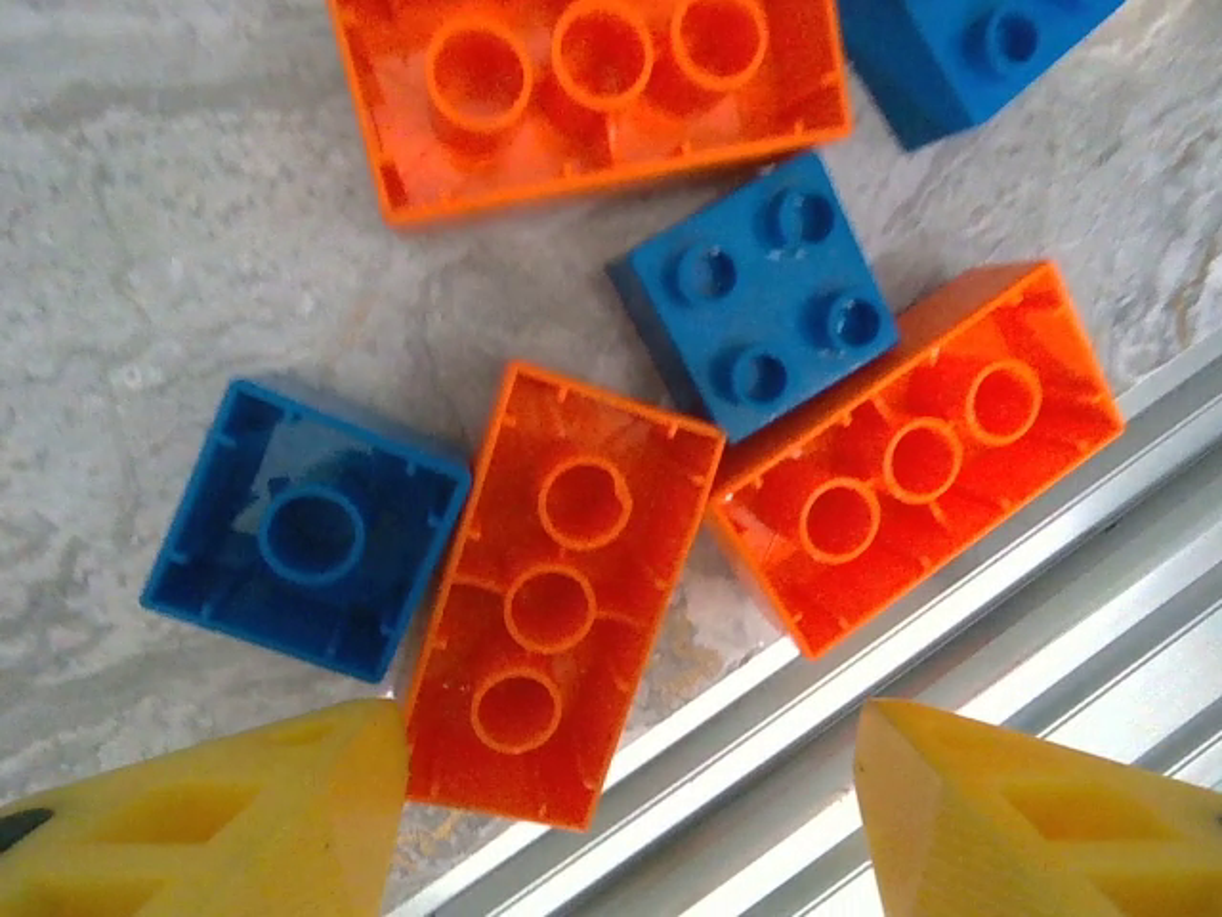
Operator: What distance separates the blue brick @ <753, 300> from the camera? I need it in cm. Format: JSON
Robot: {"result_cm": 10.8}
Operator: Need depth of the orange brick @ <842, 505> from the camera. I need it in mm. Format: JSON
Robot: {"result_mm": 118}
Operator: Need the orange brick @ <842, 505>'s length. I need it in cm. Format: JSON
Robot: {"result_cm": 6.5}
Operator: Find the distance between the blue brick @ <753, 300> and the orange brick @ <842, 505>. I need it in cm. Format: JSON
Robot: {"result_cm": 3.6}
